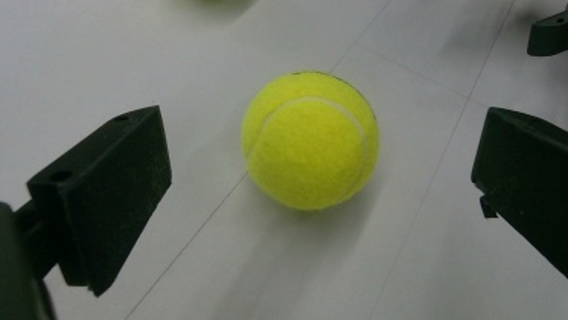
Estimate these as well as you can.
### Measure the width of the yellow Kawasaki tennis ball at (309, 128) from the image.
6.1 cm.

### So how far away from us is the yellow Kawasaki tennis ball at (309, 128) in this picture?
13.1 cm.

